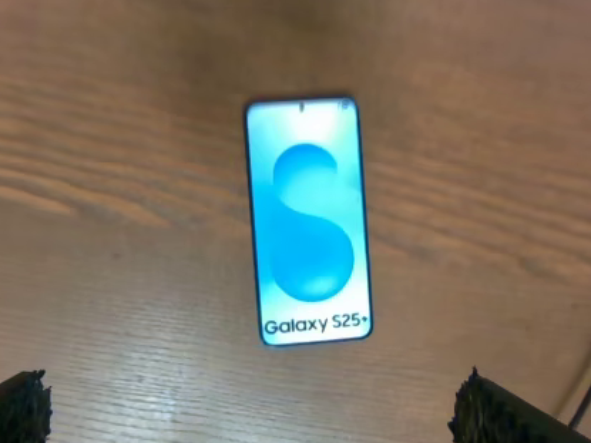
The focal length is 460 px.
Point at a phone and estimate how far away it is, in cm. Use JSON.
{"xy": [304, 155], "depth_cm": 30.1}
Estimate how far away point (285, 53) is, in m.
0.308
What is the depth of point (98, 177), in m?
0.298
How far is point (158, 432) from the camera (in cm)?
30.4
